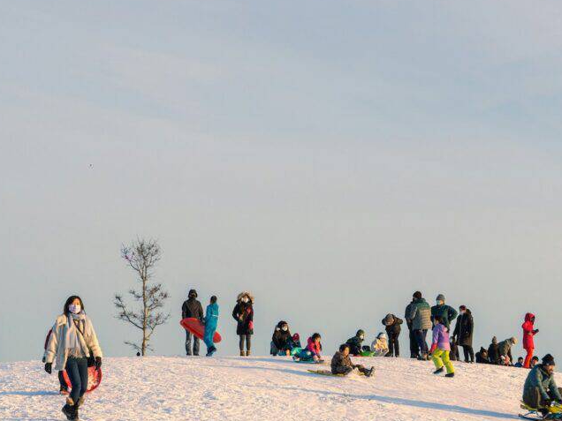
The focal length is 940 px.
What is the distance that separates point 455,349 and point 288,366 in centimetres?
789

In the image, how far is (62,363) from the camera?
16720 millimetres

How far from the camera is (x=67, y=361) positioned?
16.7 meters

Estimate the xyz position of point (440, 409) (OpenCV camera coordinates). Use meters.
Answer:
(3.56, 4.44, 21.01)

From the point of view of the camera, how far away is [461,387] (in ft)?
82.7

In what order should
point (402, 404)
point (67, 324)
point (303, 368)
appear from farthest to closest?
point (303, 368)
point (402, 404)
point (67, 324)

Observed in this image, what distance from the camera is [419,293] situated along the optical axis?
3026 cm

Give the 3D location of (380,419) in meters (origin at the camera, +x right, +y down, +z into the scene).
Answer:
(2.02, 4.26, 19.17)

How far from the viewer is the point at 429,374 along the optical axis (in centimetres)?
2678

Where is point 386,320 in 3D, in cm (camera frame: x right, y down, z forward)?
(362, 380, 3220)

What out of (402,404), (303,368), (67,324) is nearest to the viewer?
(67,324)

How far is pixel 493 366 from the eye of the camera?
30.1m

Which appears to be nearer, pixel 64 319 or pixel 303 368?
pixel 64 319

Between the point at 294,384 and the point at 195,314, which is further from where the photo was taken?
the point at 195,314

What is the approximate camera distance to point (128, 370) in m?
24.1

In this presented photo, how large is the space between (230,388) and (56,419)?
4.84 m

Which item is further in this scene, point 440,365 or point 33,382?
point 440,365

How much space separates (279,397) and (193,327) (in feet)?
33.5

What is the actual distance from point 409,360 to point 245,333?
212 inches

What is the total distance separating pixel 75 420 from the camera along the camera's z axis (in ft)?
56.1

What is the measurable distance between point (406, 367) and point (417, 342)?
269 cm

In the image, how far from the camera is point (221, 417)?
18.4 meters

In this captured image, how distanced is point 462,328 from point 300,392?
11886mm
